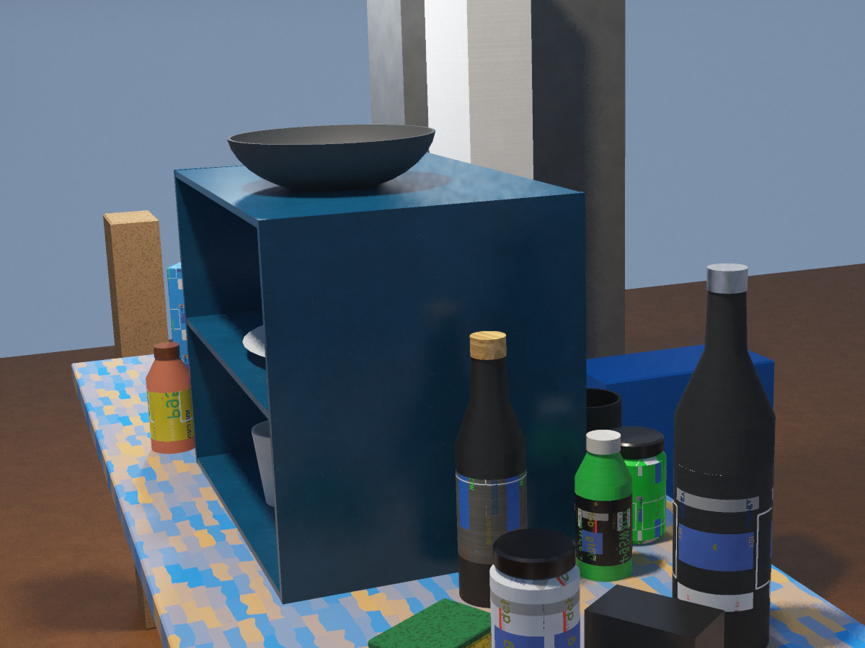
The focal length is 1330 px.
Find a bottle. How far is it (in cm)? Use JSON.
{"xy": [169, 401], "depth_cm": 153.6}
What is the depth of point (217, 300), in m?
1.482
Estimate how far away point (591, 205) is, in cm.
296.7
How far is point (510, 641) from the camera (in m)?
0.880
